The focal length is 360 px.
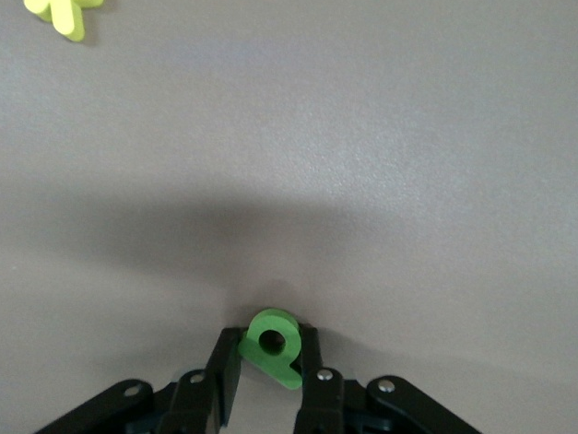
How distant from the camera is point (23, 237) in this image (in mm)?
155

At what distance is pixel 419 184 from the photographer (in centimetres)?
15.4

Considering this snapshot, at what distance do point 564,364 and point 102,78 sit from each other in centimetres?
24.0

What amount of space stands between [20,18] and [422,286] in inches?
8.07

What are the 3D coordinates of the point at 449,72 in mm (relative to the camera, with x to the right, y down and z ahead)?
(69, -62, 151)

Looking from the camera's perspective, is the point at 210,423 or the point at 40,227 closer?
the point at 210,423

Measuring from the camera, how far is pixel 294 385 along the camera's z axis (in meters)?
0.149

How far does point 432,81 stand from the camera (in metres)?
0.151

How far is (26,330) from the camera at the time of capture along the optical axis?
158 mm

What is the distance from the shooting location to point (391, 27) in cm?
15.0

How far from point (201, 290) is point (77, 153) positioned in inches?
3.12

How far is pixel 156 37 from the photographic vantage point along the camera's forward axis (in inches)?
5.90

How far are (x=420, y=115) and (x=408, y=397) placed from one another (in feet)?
0.362

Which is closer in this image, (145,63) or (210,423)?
(210,423)

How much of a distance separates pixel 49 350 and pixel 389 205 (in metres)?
0.164

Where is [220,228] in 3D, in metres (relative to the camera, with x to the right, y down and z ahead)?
(-0.029, 0.005, 0.155)

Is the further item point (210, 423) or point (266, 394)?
point (266, 394)

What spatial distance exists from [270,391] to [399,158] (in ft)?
0.387

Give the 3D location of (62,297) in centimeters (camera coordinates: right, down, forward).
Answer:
(-10.0, 3.5, 15.7)

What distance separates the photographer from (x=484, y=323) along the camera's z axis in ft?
0.518

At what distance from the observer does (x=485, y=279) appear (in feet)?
0.514
